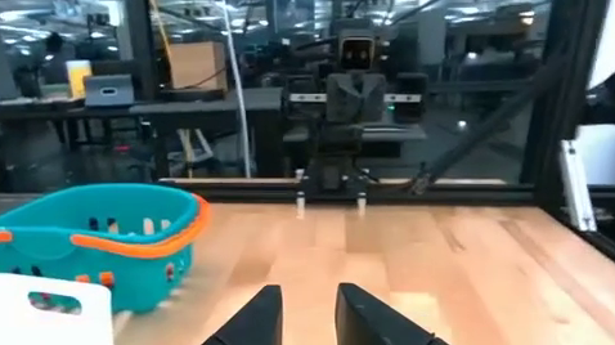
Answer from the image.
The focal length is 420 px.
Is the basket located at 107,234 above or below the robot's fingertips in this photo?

In the photo, the basket located at 107,234 is above the robot's fingertips.

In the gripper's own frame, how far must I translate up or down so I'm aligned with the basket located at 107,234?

Move the gripper 7.6 cm down.

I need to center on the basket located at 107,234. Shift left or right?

Hmm, left.

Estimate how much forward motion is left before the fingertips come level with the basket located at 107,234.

Still 26.2 cm.

